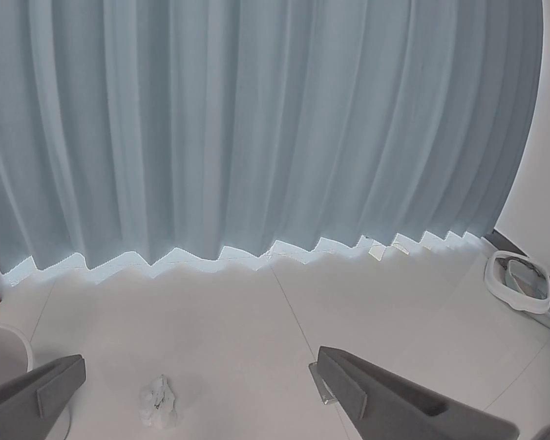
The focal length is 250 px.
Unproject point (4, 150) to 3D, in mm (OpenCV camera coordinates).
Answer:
(-693, -207, 408)

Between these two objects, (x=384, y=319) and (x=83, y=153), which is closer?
(x=83, y=153)

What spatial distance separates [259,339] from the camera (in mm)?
627

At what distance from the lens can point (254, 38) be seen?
1.835 ft

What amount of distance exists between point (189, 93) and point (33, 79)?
43.7cm

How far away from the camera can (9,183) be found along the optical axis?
1.457 ft

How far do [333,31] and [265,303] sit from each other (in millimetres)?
775

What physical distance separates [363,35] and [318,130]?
29.8cm

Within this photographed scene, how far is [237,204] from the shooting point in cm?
78.3

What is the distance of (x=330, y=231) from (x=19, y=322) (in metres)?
1.097

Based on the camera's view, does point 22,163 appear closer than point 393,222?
Yes

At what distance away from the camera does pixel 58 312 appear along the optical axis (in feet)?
1.749

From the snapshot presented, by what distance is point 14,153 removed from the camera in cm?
43.8

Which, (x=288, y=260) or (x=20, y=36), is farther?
(x=288, y=260)

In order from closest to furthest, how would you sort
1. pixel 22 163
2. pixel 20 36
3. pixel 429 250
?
pixel 20 36, pixel 22 163, pixel 429 250

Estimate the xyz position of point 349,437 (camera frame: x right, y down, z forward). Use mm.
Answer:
(190, 453, 444)

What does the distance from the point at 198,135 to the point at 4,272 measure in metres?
0.846

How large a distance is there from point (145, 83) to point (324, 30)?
48.3cm

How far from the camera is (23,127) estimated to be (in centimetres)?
44.1

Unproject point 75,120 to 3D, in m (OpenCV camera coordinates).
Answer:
(-0.486, -0.269, 0.486)

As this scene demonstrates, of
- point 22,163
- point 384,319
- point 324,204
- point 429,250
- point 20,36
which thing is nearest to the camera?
point 20,36

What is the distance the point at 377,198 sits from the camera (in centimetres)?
90.5

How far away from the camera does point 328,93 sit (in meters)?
0.688
